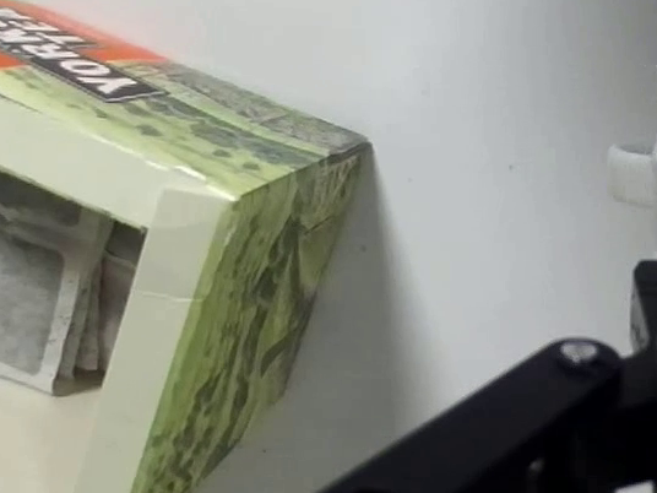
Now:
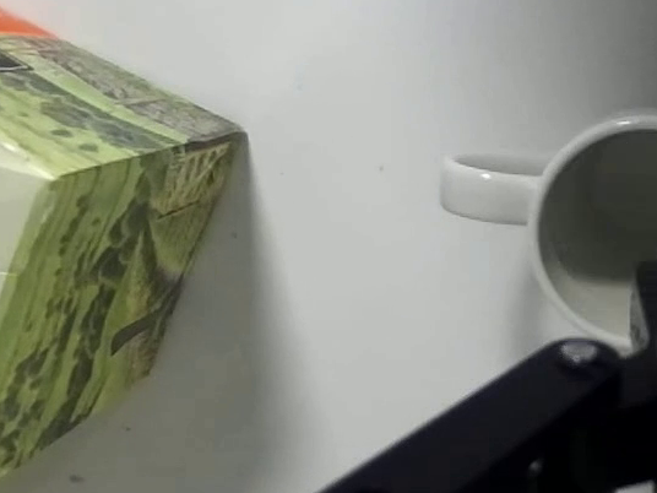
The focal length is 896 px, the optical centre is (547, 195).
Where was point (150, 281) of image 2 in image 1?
[292, 299]
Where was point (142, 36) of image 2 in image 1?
[262, 53]
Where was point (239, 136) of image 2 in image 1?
[365, 147]
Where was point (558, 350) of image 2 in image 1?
on the gripper
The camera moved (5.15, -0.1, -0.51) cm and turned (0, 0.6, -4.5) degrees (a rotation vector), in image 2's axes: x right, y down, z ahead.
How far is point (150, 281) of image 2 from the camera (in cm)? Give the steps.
Same point in image 1: (292, 299)
Lens distortion: small
Corrected for the turn = (292, 299) rotated by (0, -0.6, 4.5) degrees = (274, 279)
Parallax in x = 274 − 150 = 124 px
Pixels from centre = 274 − 547 = -273 px
Depth = (focal length × move right − pixels from centre × move ahead) / parallax = (896 × 5.15 − (-273) × (-0.51)) / 124 = (4614.4 − 139.23) / 124 = 4475.17 / 124 = 36.1 cm
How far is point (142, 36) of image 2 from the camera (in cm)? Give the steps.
Same point in image 1: (262, 53)
Lens distortion: small
Corrected for the turn = (262, 53) rotated by (0, -0.6, 4.5) degrees = (264, 30)
Parallax in x = 264 − 142 = 122 px
Pixels from centre = 264 − 547 = -283 px
Depth = (focal length × move right − pixels from centre × move ahead) / parallax = (896 × 5.15 − (-283) × (-0.51)) / 122 = (4614.4 − 144.33) / 122 = 4470.07 / 122 = 36.6 cm
